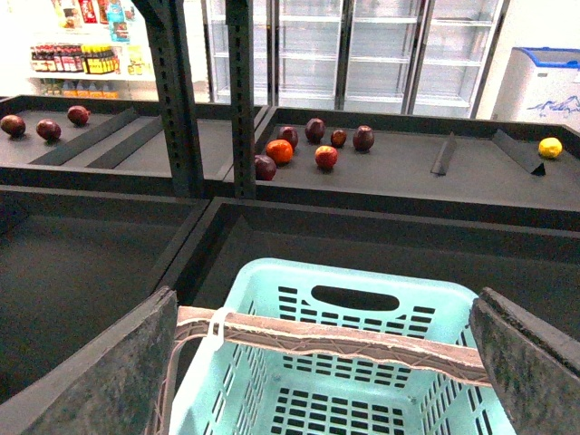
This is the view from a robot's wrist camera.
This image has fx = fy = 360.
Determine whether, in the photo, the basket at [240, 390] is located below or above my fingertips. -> In the photo, the basket at [240, 390] is below the fingertips.
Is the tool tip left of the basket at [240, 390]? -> No.
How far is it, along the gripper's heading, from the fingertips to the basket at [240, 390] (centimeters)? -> I'd say 17.7 centimeters.
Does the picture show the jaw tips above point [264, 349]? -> Yes.
